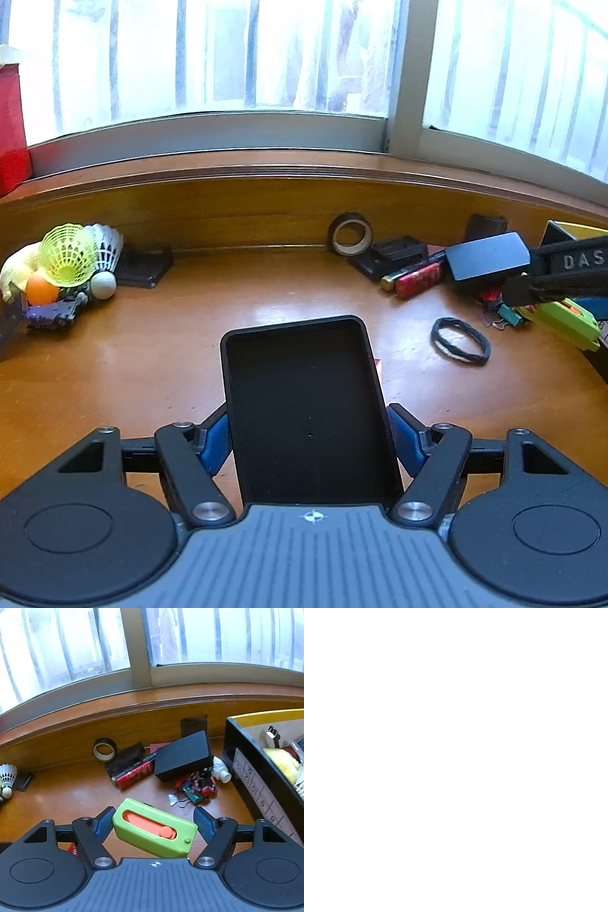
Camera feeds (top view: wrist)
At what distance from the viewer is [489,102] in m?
0.537

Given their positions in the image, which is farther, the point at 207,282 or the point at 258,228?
the point at 258,228

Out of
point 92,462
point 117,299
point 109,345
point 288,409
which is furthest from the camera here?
point 117,299

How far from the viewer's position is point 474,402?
0.236 metres

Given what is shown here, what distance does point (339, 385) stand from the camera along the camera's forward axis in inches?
5.09

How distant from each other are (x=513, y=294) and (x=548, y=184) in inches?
19.52

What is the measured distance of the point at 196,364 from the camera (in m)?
0.254

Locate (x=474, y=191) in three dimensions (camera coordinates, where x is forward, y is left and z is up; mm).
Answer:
(385, -211, 144)

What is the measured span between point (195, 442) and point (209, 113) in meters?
0.463

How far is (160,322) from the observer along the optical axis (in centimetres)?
29.1

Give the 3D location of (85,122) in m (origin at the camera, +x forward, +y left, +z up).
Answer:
(0.469, 0.386, 0.327)

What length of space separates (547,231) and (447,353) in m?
0.208

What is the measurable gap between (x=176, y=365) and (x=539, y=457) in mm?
242

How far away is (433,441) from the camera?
3.81 inches

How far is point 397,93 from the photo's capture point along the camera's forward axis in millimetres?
400

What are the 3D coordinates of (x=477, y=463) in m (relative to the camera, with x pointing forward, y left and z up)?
(0.085, -0.050, -0.046)

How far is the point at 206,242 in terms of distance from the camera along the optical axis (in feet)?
1.265

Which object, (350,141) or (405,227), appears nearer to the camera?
(405,227)

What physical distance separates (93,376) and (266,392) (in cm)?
18.8

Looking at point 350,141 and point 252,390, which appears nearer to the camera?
point 252,390

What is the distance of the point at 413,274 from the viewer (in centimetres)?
34.3

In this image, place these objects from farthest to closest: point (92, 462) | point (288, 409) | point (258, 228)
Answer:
point (258, 228)
point (288, 409)
point (92, 462)

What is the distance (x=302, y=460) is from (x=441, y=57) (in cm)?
67.1
